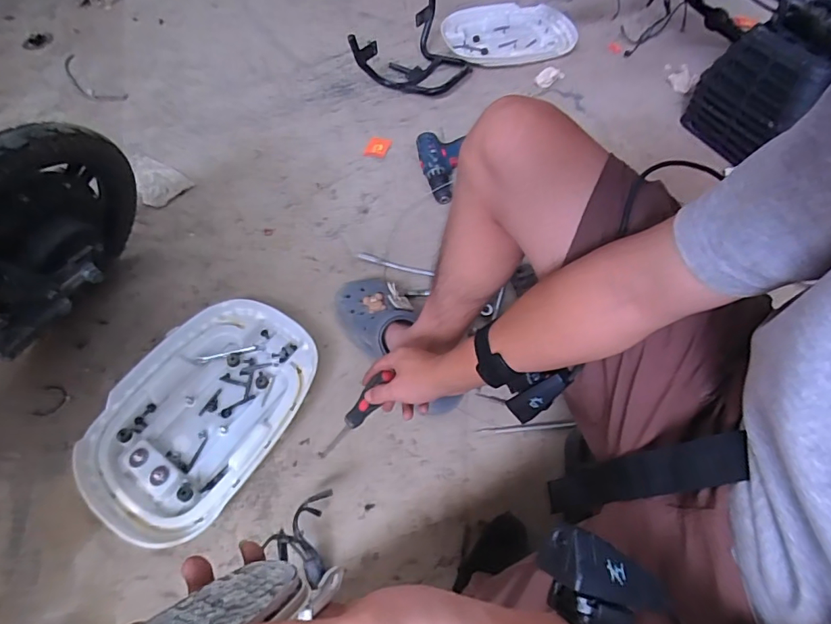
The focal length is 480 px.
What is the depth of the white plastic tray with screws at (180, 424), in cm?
73.3
